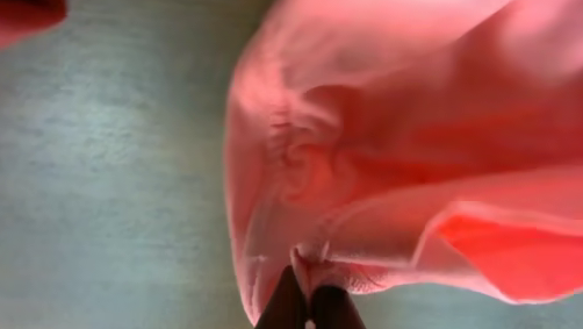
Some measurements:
Input: Okay, how far behind the surface at <416, 24> does the surface at <41, 144> sit, in cm?
Output: 4.9 cm
Input: What's the depth of the surface at <117, 300> in this frame, in cm?
Output: 24.1 cm
Input: how far away is the surface at <400, 148> from the camera in this shot
Give it in cm.
Output: 13.0 cm
Input: If you measured straight from the surface at <117, 300> to the surface at <238, 27> with a ruler, what would you get, in cm?
Output: 20.0 cm
Input: Does the surface at <34, 155> sit beyond the 40 cm mark from the camera? Yes or no?
Output: no
Input: the surface at <333, 13> further than 5 cm from cam
Yes or no?
Output: yes
Input: distance camera the surface at <238, 27>
Give it in cm.
Output: 11.2 cm
